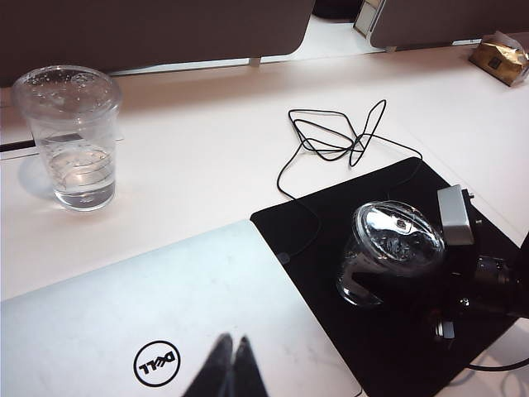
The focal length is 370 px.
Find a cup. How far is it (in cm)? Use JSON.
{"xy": [69, 103], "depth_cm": 35.5}
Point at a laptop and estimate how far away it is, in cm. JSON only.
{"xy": [129, 328], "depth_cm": 35.4}
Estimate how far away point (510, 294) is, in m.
0.380
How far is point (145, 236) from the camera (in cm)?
44.6
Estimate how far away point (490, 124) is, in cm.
82.8
